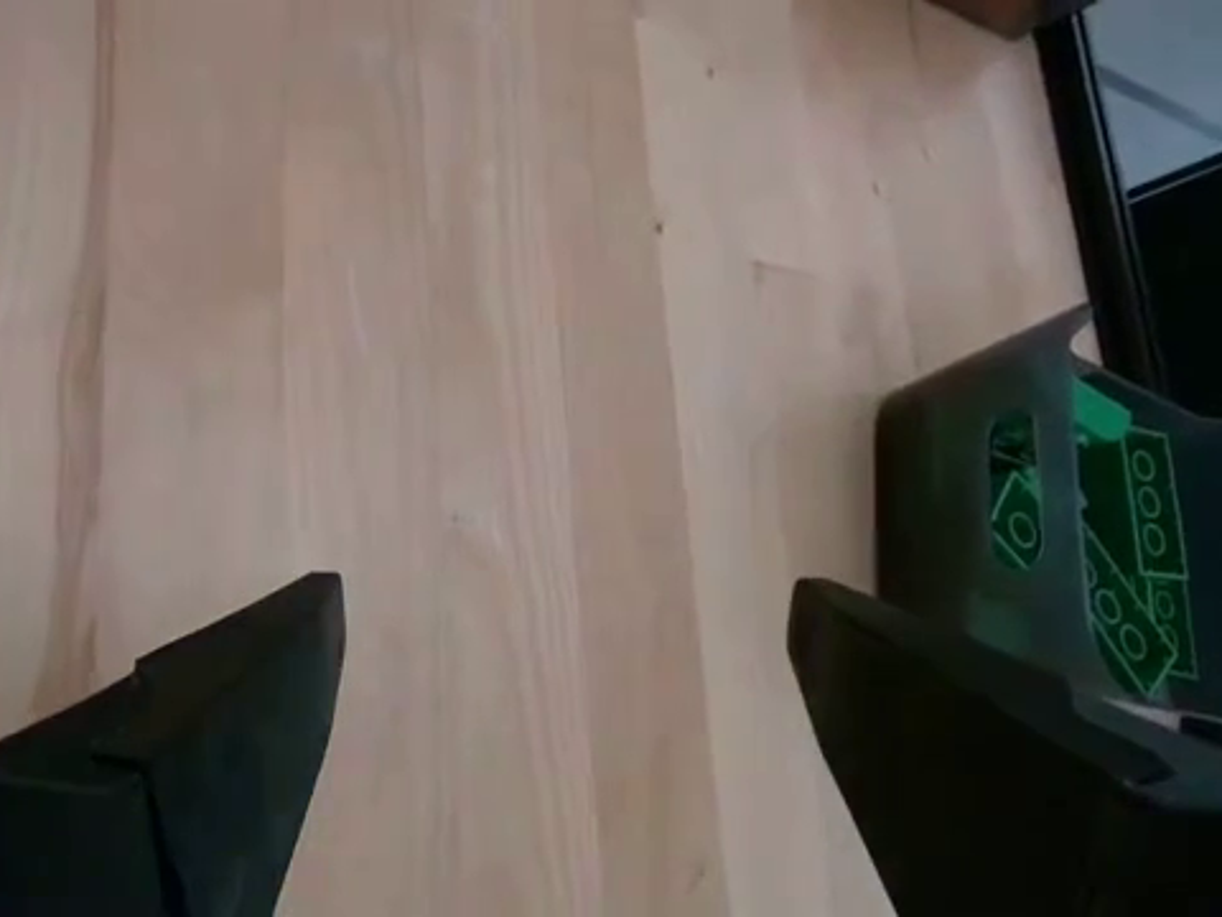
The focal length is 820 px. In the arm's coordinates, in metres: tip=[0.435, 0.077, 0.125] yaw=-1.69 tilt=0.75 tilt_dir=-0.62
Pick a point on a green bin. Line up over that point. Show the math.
Green bin: pixel (1045, 546)
Going straight down, the gripper lands at: (343, 651)
Offset right in the picture: about 0.223 m
Offset up in the picture: about 0.037 m
Picture right, in the arm's axes = (cos(yaw), sin(yaw)) = (cos(-1.69), sin(-1.69)) = (-0.119, -0.993)
Picture up, in the arm's axes = (-sin(yaw), cos(yaw)) = (0.993, -0.119)
Move = offset right * picture right + offset up * picture up = 0.223 * (-0.119, -0.993) + 0.037 * (0.993, -0.119) = (0.010, -0.226) m
Target = tip + move = (0.435, 0.077) + (0.010, -0.226) = (0.445, -0.149) m
Distance to move = sqrt(0.010^2 + (-0.226)^2) = 0.226 m
Lined up before the move (within 0.02 m)? 0.226 >= 0.02, so no
